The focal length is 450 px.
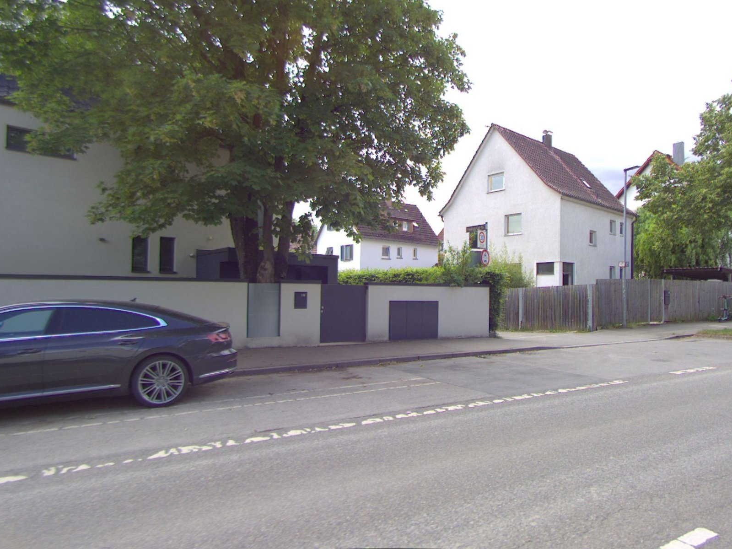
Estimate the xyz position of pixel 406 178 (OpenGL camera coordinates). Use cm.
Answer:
(114, 254, -1237)

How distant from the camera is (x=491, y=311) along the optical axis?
48.3 ft

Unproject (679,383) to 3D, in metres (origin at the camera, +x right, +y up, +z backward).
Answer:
(5.02, -1.67, -6.88)

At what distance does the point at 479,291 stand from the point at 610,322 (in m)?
6.80

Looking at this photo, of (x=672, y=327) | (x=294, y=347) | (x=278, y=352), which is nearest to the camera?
(x=278, y=352)

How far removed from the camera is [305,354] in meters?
9.88

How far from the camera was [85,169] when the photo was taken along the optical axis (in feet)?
45.5

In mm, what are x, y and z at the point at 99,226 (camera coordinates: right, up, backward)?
(-7924, 1378, -14053)

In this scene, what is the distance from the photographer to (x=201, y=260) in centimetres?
1487

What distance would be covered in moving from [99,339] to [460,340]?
28.2 ft

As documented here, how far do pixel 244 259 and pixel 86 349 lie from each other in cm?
619

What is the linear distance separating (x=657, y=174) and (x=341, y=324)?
48.9ft

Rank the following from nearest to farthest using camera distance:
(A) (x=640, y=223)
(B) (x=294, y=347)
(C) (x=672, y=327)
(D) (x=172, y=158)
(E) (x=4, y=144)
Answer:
1. (D) (x=172, y=158)
2. (B) (x=294, y=347)
3. (E) (x=4, y=144)
4. (C) (x=672, y=327)
5. (A) (x=640, y=223)

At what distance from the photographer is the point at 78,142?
8.66 m

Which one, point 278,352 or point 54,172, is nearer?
point 278,352

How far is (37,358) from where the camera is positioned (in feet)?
18.3

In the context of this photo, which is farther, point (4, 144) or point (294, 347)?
point (4, 144)

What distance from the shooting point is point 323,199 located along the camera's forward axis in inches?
439

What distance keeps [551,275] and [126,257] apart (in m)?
19.2

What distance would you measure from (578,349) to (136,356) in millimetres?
9867

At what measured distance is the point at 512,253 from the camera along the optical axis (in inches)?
986

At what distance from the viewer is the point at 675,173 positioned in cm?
1754

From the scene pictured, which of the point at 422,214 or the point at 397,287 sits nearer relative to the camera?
the point at 397,287
